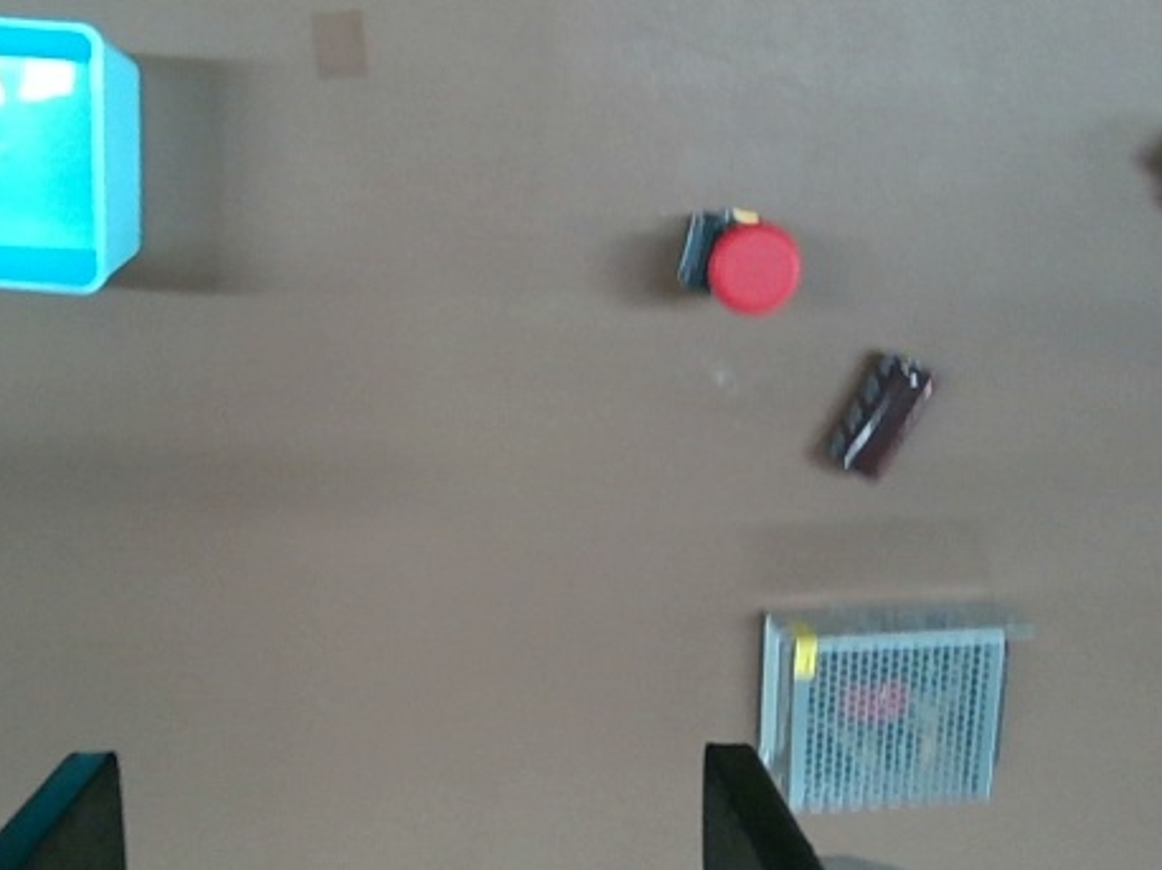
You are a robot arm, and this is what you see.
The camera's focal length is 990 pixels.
- Determine the physical width of the red button seen at 752,262. Give it in cm. Number only.
= 3.9
